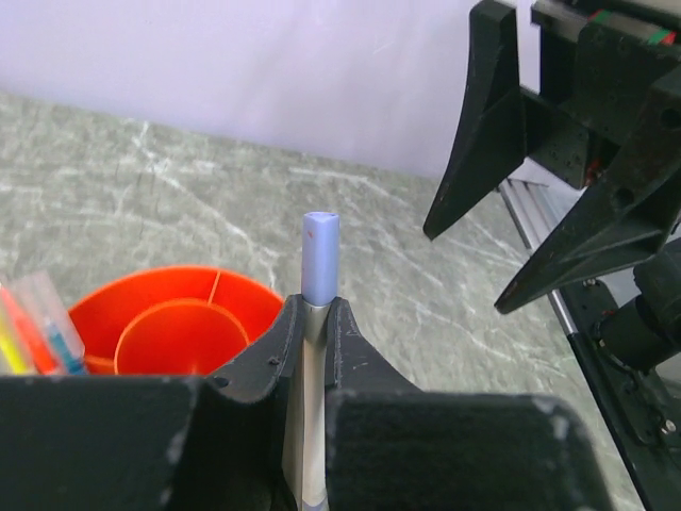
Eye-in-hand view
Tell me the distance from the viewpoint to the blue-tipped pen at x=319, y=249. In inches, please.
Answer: Roughly 5.4 in.
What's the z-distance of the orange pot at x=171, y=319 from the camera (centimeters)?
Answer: It's roughly 22.1 cm from the lens.
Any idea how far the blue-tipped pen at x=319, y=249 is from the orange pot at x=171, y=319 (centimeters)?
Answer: approx 12.3 cm
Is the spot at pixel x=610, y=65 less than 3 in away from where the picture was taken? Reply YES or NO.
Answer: NO
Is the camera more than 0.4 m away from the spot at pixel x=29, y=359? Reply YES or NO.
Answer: NO
